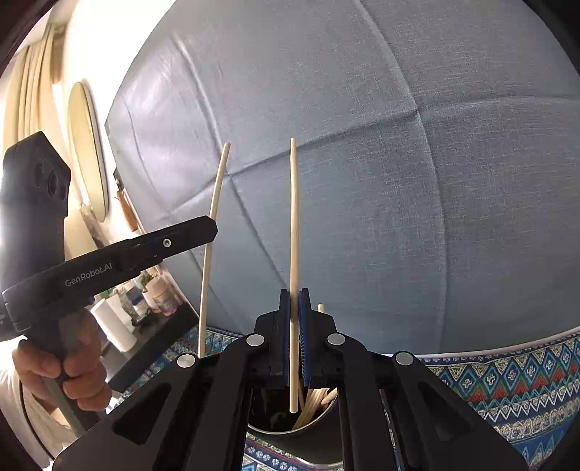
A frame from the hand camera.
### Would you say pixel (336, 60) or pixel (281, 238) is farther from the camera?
Pixel (281, 238)

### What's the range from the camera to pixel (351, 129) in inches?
6 inches

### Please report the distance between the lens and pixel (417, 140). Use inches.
6 inches

